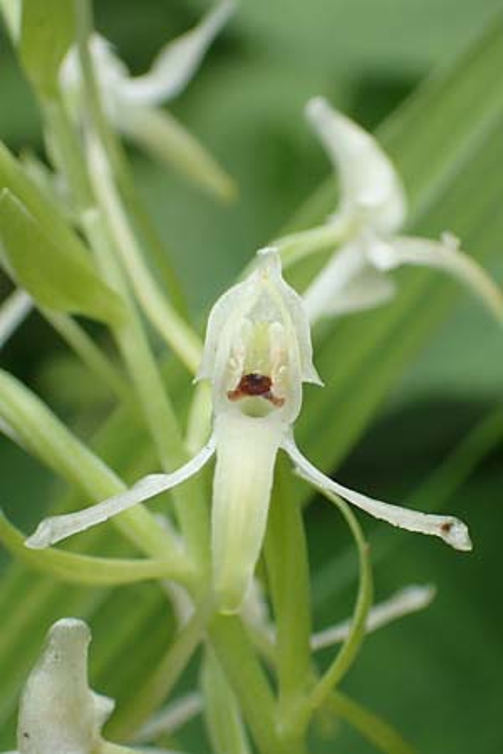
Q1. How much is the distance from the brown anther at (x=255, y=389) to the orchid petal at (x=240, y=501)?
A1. about 0.6 cm

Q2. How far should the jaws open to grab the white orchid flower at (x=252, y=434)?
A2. about 2.1 cm

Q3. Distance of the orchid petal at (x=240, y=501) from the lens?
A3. about 12.2 cm

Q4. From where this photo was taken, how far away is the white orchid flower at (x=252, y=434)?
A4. about 12.3 cm

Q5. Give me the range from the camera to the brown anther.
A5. about 12.4 cm

